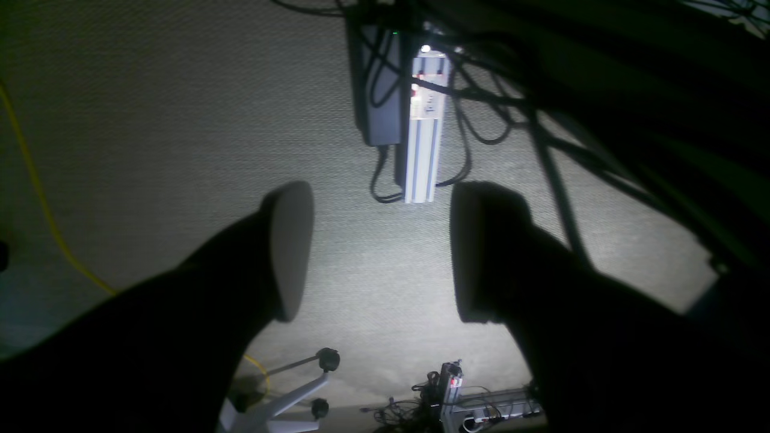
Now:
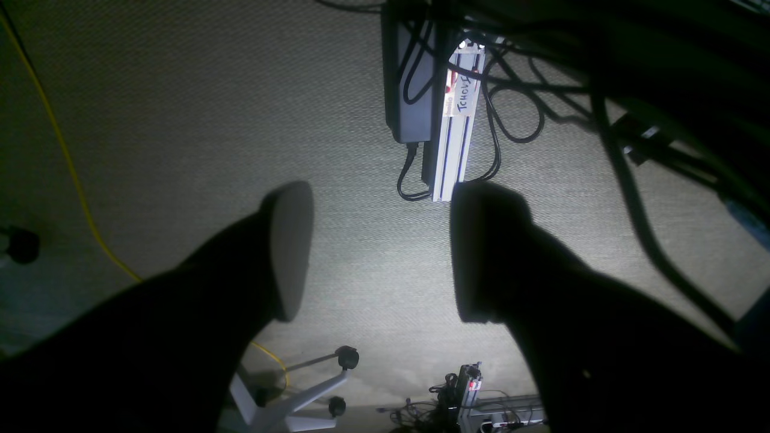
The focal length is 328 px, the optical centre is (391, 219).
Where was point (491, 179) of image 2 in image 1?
[464, 180]
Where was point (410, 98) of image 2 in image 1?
[377, 101]
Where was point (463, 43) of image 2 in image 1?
[426, 47]
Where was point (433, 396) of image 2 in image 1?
[416, 394]
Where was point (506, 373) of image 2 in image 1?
[486, 369]
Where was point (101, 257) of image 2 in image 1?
[66, 265]
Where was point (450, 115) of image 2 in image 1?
[418, 118]
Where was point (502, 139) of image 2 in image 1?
[472, 140]
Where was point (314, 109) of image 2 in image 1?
[282, 112]
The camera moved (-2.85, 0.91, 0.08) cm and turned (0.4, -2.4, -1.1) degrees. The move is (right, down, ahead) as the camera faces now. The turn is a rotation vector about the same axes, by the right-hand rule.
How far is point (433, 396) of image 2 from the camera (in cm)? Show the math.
Match in image 1: (416, 394)
Lens distortion: small
Without the rotation = (416, 394) rotated by (-0.4, 2.4, 1.1) degrees = (427, 398)
Disparity in x = 427 - 433 = -6 px, too small to triangulate
Estimated depth ≈ 142.1 cm
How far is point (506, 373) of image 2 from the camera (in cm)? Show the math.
Match in image 1: (486, 369)
Lens distortion: small
Without the rotation = (486, 369) rotated by (-0.4, 2.4, 1.1) degrees = (498, 376)
Disparity in x = 498 - 506 = -8 px, too small to triangulate
Estimated depth ≈ 131.3 cm
